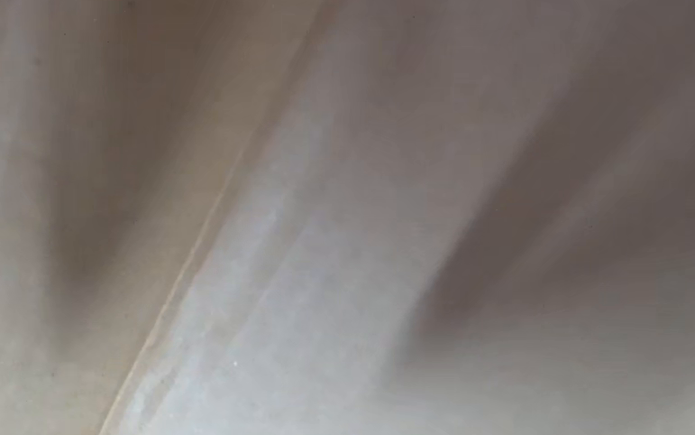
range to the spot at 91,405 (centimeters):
12
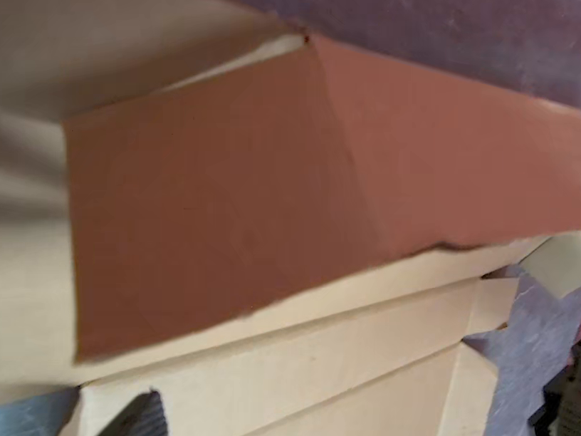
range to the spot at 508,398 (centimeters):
48
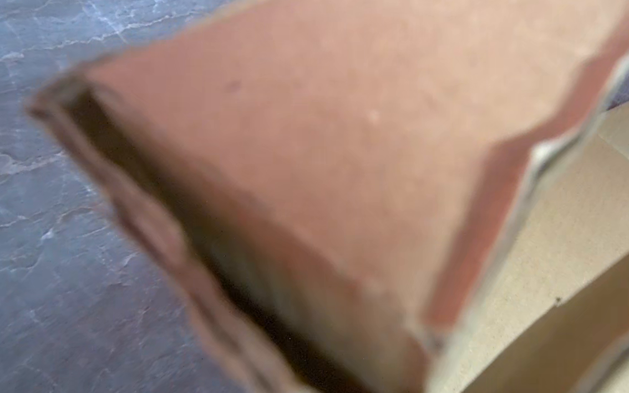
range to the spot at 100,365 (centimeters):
18
